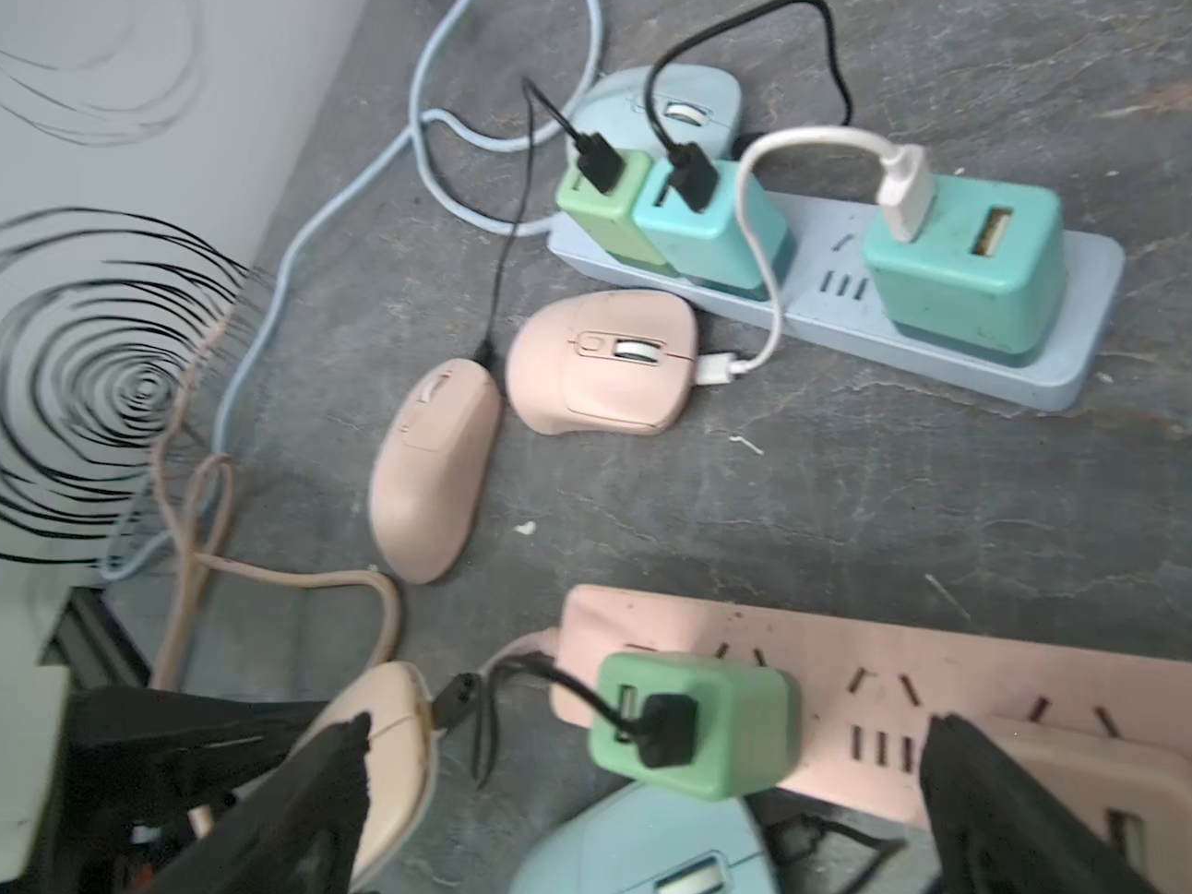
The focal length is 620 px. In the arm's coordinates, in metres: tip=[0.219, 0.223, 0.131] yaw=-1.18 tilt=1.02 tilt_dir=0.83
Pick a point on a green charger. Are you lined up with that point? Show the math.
Green charger: pixel (745, 704)
Going straight down, the gripper lands at: (855, 727)
Gap right in the image: about -0.013 m
Gap up in the image: about 0.005 m
Image right, in the arm's axes = (cos(yaw), sin(yaw)) = (cos(-1.18), sin(-1.18)) = (0.381, -0.925)
Image up, in the arm's axes = (-sin(yaw), cos(yaw)) = (0.925, 0.381)
Move = gap right * image right + gap up * image up = -0.013 * (0.381, -0.925) + 0.005 * (0.925, 0.381) = (0.000, 0.014) m
New position = tip + move = (0.219, 0.223) + (0.000, 0.014) = (0.219, 0.237) m
Length of the move = sqrt(0.000^2 + 0.014^2) = 0.014 m
Lined up (within 0.02 m)? 0.014 < 0.02, so yes
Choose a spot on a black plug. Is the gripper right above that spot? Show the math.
Black plug: pixel (669, 733)
Going straight down, the gripper lands at: (855, 727)
Gap right in the image: about -0.024 m
Gap up in the image: about 0.000 m
Image right, in the arm's axes = (cos(yaw), sin(yaw)) = (cos(-1.18), sin(-1.18)) = (0.381, -0.925)
Image up, in the arm's axes = (-sin(yaw), cos(yaw)) = (0.925, 0.381)
Move = gap right * image right + gap up * image up = -0.024 * (0.381, -0.925) + 0.000 * (0.925, 0.381) = (-0.009, 0.022) m
New position = tip + move = (0.219, 0.223) + (-0.009, 0.022) = (0.210, 0.245) m
Length of the move = sqrt((-0.009)^2 + 0.022^2) = 0.024 m
Lined up (within 0.02 m)? 0.024 >= 0.02, so no
